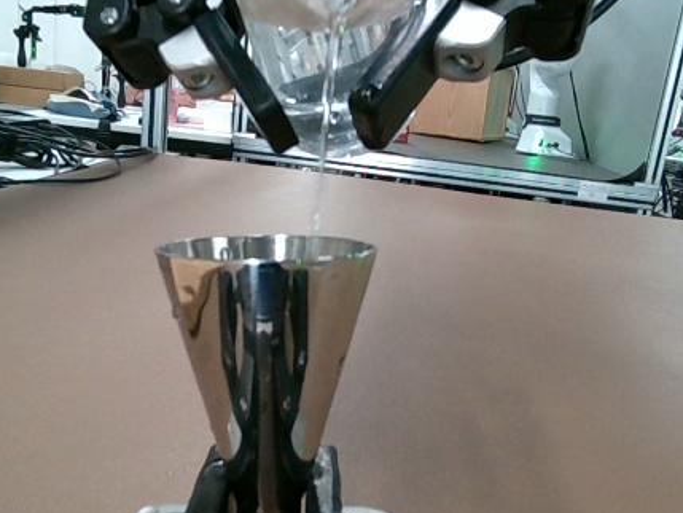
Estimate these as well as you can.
How much farther from the camera is pixel 314,180 than pixel 344,488, in centimetres? A rough figure will do. Just the number. -> 84
Point to the jigger, then give the depth in centimetres. (Use "skip" if it's out of view.) -> 261,321, 11 centimetres
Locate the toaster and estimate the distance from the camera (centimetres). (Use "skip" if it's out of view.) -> skip
